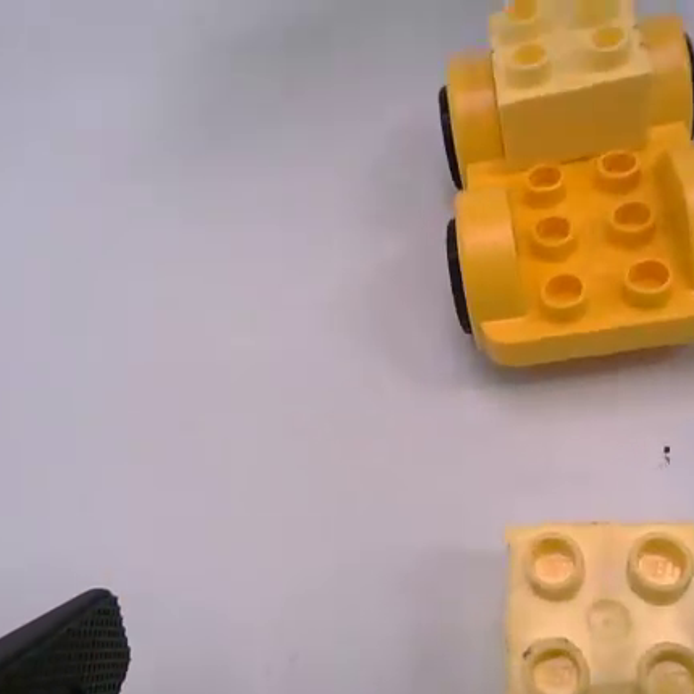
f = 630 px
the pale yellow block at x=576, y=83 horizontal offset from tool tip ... 3 centimeters right
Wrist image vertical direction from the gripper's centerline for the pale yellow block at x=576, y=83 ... up
